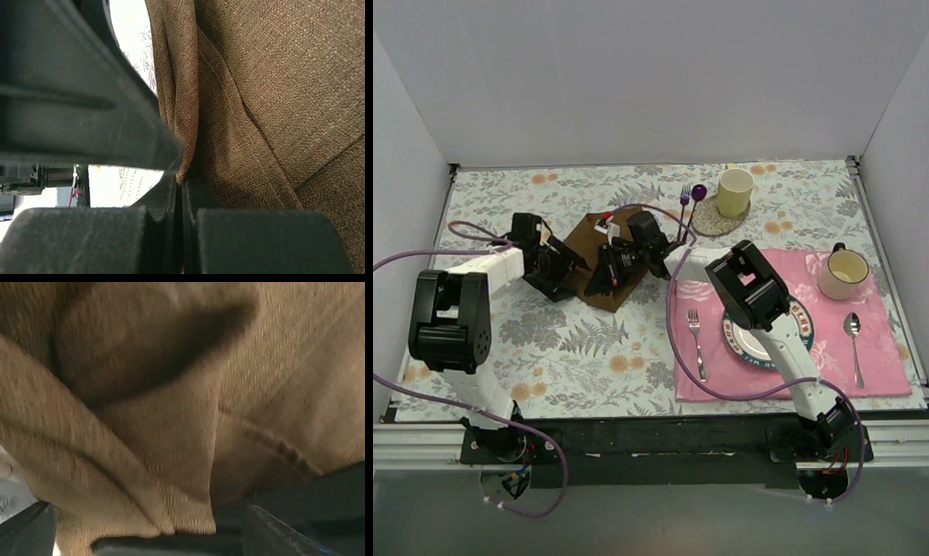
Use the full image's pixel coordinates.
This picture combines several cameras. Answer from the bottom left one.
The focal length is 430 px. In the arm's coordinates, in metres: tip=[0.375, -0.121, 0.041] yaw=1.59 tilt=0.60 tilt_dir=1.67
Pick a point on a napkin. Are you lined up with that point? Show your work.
Napkin: pixel (302, 303)
Going straight down, the gripper lands at: (146, 514)
Offset right in the image ≈ 0.078 m
Offset up in the image ≈ 0.048 m
Image right, in the arm's axes = (cos(yaw), sin(yaw)) = (cos(1.59), sin(1.59)) = (-0.019, 1.000)
Image up, in the arm's axes = (-sin(yaw), cos(yaw)) = (-1.000, -0.019)
Move = offset right × image right + offset up × image up = 0.078 × (-0.019, 1.000) + 0.048 × (-1.000, -0.019) = (-0.049, 0.077) m
Goal = tip + move = (0.375, -0.121) + (-0.049, 0.077) = (0.326, -0.044) m
Length of the move = √((-0.049)² + 0.077²) = 0.091 m
Lined up (within 0.02 m)? 0.091 ≥ 0.02, so no
